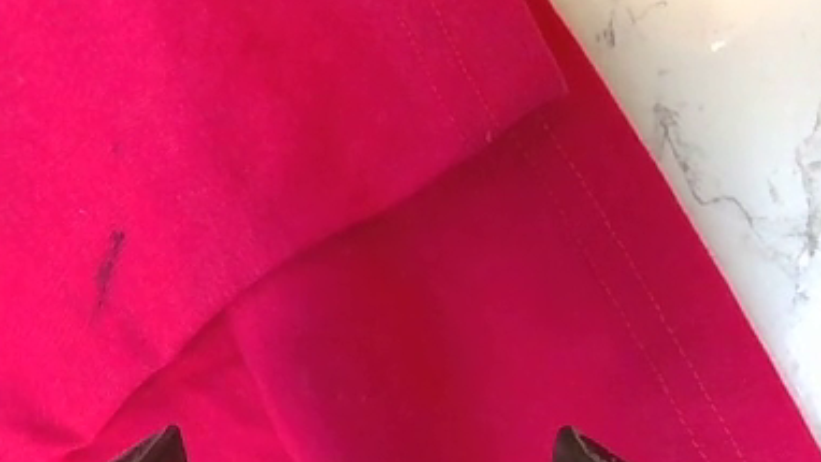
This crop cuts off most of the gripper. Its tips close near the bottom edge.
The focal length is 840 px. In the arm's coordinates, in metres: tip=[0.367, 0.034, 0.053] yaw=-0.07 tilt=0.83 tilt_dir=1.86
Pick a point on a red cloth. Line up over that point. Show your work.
Red cloth: at (239, 153)
Spot straight below the gripper: (416, 423)
Offset right in the picture ≈ -0.036 m
Offset up in the picture ≈ 0.056 m
Picture right, in the arm's axes = (cos(yaw), sin(yaw)) = (cos(-0.07), sin(-0.07)) = (0.998, -0.070)
Picture up, in the arm's axes = (-sin(yaw), cos(yaw)) = (0.070, 0.998)
Move = offset right · picture right + offset up · picture up = -0.036 · (0.998, -0.070) + 0.056 · (0.070, 0.998) = (-0.032, 0.058) m
Goal = tip + move = (0.367, 0.034) + (-0.032, 0.058) = (0.335, 0.092) m
Distance to move = √((-0.032)² + 0.058²) = 0.066 m
Lined up to begin with (within 0.02 m)? 0.066 ≥ 0.02, so no
